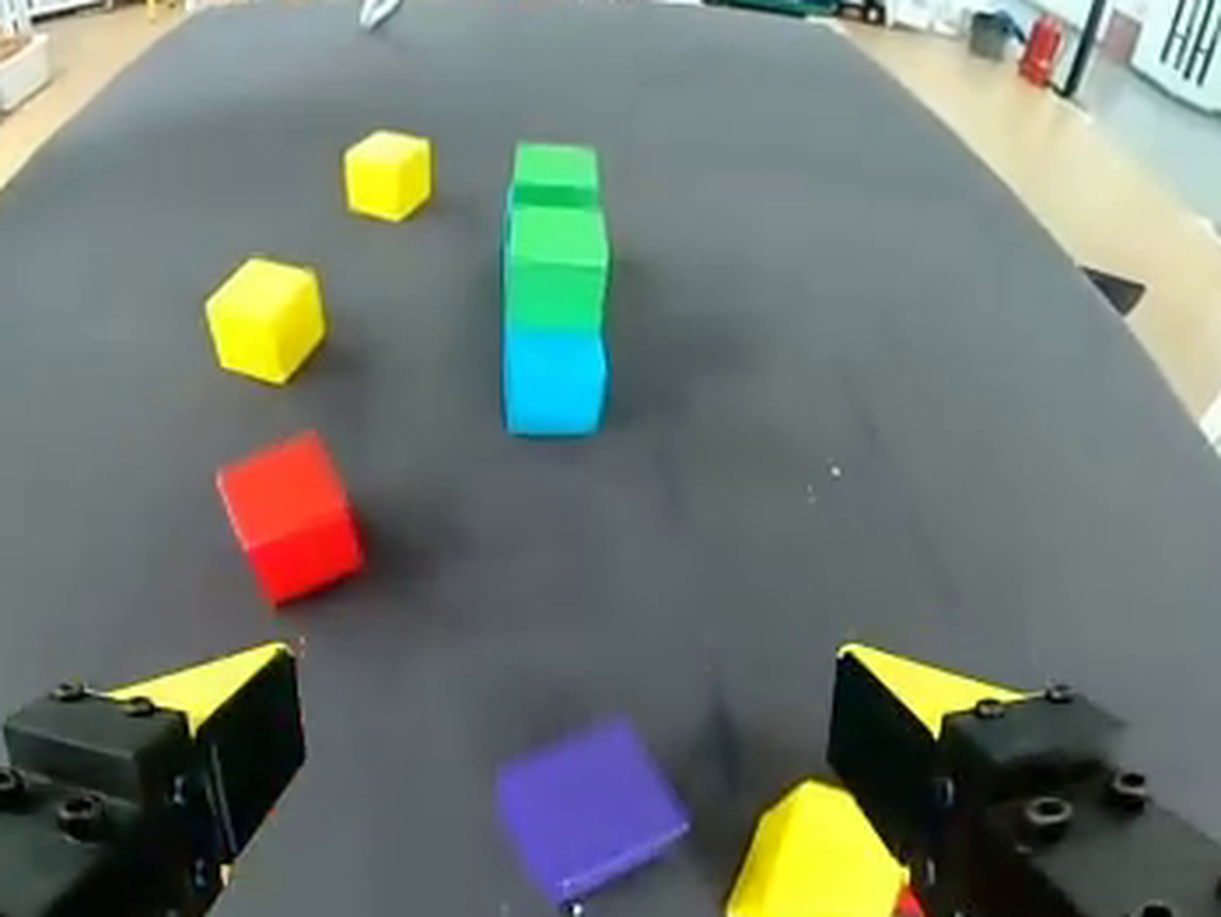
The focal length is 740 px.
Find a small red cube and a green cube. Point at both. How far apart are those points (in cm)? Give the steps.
Small red cube: at (285, 495), depth: about 18.1 cm
Green cube: at (558, 246), depth: about 22.2 cm
Difference in the image plane: about 10.0 cm
Depth difference = 22.2 - 18.1 = 4.1 cm
Straight-line distance = sqrt(difference in the image plane^2 + depth difference^2) = sqrt(10.0^2 + 4.1^2) = 10.8 cm
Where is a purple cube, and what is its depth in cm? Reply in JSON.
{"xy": [589, 806], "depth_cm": 13.2}
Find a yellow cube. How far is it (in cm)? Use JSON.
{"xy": [264, 316], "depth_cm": 23.0}
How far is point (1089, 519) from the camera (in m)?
0.237
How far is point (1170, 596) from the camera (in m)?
0.211
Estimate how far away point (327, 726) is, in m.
0.166
